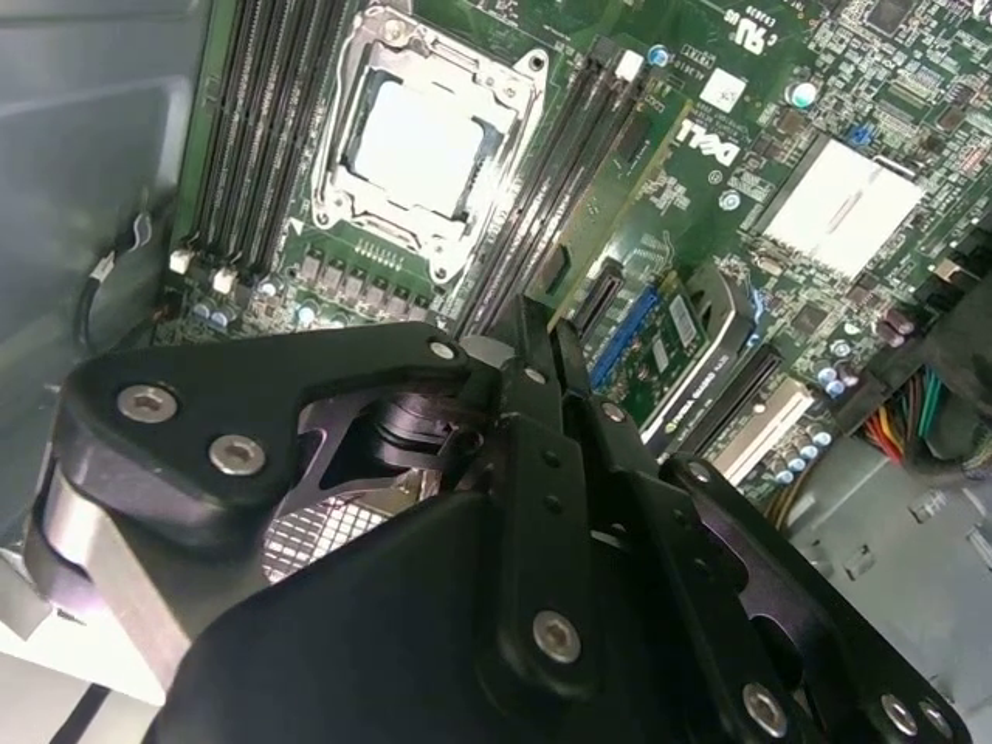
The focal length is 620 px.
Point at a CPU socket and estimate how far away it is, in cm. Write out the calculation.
Pixel: (431, 123)
Opposite edges: (396, 242), (453, 39)
Size in the image = √((453 − 396)² + (242 − 39)²) = 211 px
Actual size ≈ 8.2 cm
Distance = focal length × actual size / size in the image = 620 × 8.2 / 211 = 24.1 cm
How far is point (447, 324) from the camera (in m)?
0.288
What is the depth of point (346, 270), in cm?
27.8
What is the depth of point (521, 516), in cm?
8.0
